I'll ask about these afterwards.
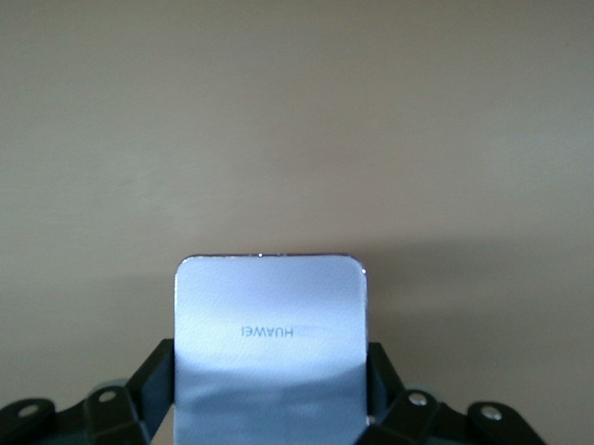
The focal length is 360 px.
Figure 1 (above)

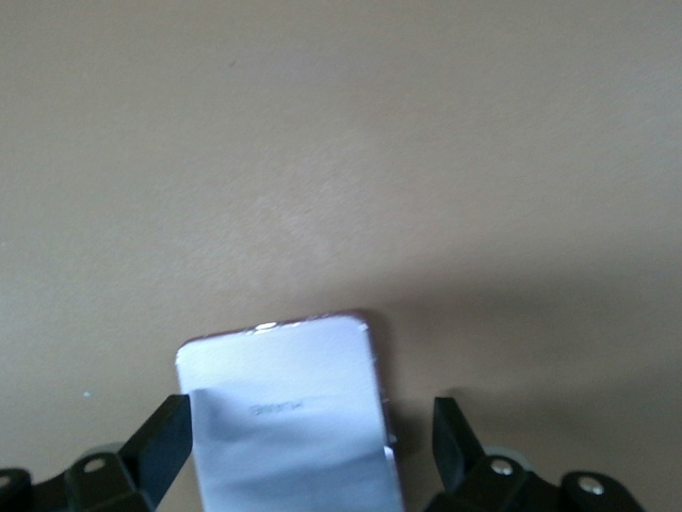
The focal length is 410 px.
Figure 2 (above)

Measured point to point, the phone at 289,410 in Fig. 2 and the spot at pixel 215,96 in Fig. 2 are 130 millimetres apart.
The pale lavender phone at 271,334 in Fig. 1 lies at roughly 136 millimetres from the camera.
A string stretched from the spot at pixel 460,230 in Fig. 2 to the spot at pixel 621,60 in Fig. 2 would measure 87 millimetres.
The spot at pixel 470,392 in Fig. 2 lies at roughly 157 millimetres from the camera.
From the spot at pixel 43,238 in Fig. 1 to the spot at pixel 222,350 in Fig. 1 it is 177 millimetres.
